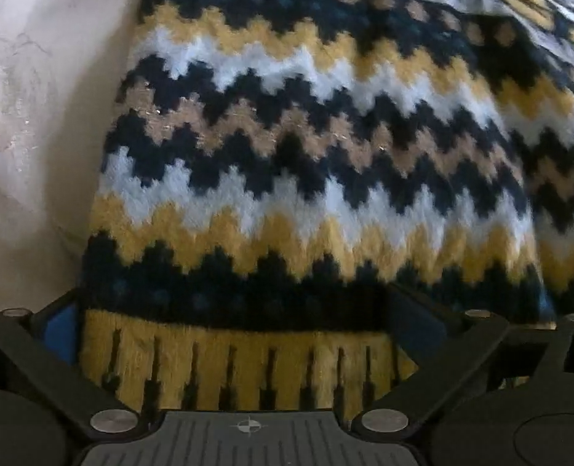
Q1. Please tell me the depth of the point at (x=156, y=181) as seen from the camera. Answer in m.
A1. 0.120 m or so.

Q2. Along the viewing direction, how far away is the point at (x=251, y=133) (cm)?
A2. Approximately 13.4 cm.

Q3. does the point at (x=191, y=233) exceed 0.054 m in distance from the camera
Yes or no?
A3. Yes.

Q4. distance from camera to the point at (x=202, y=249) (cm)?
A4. 12.1 cm.

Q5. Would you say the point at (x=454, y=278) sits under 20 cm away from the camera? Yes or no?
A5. Yes.

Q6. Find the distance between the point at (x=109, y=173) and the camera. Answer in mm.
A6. About 116 mm from the camera.

